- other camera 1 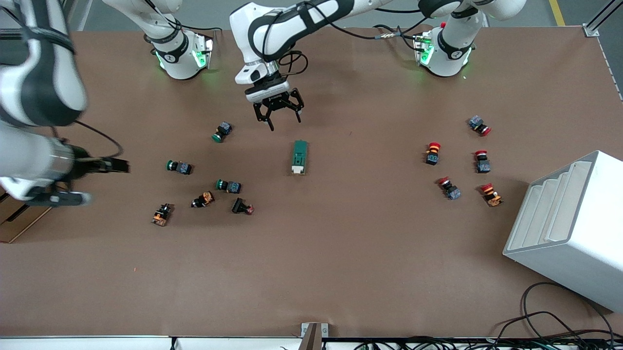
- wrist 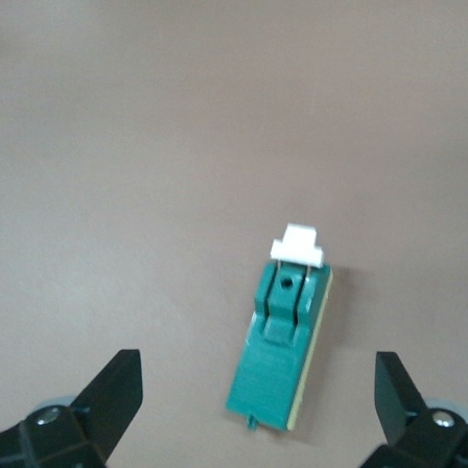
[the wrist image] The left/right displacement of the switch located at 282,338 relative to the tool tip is 1.0 cm right.
